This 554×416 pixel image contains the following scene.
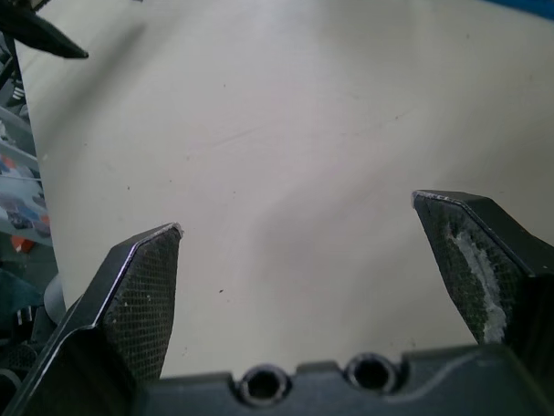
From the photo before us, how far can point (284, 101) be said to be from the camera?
0.18 meters

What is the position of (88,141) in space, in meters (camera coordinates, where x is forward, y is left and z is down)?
(0.234, 0.126, -0.044)

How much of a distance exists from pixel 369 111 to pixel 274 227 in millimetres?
67

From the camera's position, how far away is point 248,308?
0.448 ft

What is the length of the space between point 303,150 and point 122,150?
118 millimetres

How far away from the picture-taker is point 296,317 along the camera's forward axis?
0.420 feet

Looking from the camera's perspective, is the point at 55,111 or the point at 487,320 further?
the point at 55,111

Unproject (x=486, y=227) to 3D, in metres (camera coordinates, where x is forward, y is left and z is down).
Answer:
(0.070, -0.040, 0.004)

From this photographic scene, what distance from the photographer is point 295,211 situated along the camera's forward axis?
0.495ft

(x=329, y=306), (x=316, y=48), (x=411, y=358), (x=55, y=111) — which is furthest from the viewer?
(x=55, y=111)

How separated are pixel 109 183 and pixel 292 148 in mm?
113

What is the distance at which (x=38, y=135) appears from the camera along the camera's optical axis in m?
0.26

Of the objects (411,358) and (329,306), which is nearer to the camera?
(411,358)

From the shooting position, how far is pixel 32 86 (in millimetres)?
307

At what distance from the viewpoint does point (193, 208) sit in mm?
174

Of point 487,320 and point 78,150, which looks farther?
point 78,150

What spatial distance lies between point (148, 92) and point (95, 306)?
0.20 meters

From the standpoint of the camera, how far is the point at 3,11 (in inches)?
8.84

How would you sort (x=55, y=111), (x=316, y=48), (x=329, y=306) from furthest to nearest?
(x=55, y=111), (x=316, y=48), (x=329, y=306)

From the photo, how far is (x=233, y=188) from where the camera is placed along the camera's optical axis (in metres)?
0.17

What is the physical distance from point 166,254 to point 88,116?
203 millimetres

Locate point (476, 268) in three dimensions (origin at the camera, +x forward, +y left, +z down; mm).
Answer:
(73, -40, 12)
